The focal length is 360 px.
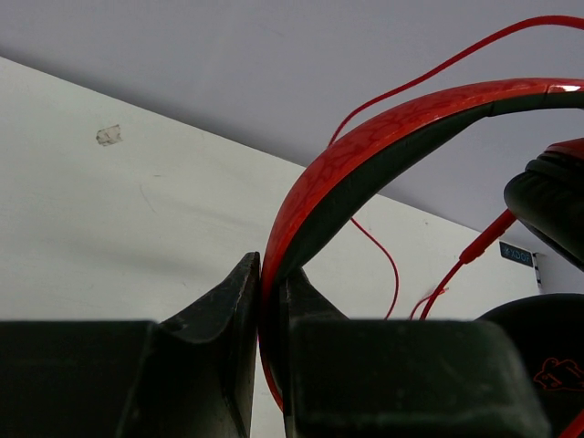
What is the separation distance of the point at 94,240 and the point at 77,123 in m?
0.135

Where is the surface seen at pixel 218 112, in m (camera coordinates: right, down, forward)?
(-0.084, -0.139, 0.453)

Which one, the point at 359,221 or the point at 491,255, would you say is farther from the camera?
the point at 491,255

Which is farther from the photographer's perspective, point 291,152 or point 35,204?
point 291,152

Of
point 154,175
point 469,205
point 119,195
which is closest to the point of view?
point 119,195

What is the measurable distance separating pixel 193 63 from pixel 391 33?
0.658 feet

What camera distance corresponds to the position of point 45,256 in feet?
1.128

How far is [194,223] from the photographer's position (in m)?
0.425

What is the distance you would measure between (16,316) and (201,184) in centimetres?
22.7

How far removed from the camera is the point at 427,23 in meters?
0.306

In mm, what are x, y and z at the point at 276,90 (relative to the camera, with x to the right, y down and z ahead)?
(-10, -149, 404)

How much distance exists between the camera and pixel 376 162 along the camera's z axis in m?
0.101

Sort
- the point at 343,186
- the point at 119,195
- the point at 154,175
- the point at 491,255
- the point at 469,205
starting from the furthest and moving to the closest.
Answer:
the point at 491,255
the point at 469,205
the point at 154,175
the point at 119,195
the point at 343,186

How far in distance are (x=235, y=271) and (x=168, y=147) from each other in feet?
1.178

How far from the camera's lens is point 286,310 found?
0.280 ft

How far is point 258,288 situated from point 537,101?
0.096 meters

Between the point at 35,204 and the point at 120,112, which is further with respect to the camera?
the point at 120,112

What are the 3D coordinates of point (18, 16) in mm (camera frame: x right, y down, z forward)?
(-254, -196, 339)

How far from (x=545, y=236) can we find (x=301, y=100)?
0.333 m

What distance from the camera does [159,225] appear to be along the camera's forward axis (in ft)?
1.325

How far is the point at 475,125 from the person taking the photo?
0.420 m

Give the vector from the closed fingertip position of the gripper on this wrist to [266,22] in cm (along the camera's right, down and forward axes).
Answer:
(-1.1, -19.8, 17.3)

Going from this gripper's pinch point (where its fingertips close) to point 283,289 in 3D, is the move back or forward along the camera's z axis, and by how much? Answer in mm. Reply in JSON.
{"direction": "back", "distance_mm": 48}

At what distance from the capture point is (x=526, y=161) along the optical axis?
47.6 cm

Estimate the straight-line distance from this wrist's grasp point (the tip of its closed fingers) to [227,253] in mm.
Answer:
292

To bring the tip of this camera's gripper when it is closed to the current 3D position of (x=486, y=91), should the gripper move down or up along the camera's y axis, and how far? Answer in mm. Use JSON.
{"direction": "up", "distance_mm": 53}

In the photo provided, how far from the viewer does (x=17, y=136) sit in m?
0.363
